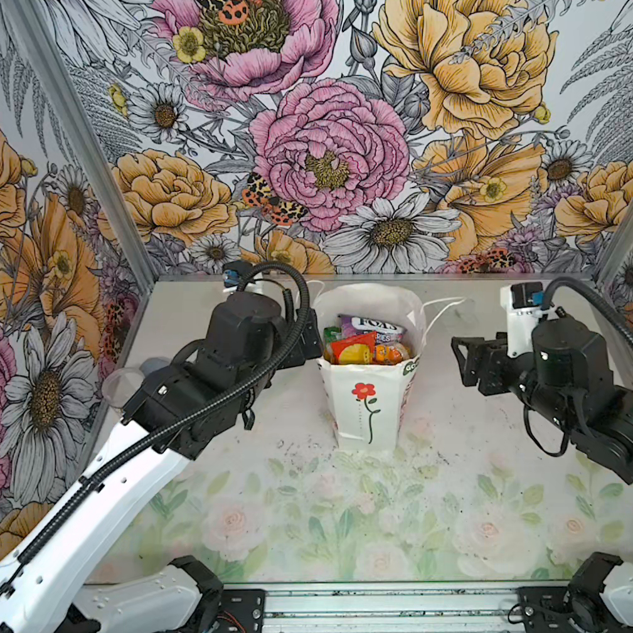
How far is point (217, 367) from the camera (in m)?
0.477
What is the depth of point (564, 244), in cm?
121.4
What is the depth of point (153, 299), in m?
1.175
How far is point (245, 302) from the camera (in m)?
0.487
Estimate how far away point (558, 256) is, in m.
1.243
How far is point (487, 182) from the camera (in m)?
1.067
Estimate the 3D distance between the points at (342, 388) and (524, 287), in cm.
34.1
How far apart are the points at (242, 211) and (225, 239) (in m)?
0.105
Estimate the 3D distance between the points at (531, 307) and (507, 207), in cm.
60.6
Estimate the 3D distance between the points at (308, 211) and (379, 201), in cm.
16.7
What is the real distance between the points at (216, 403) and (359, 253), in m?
0.836
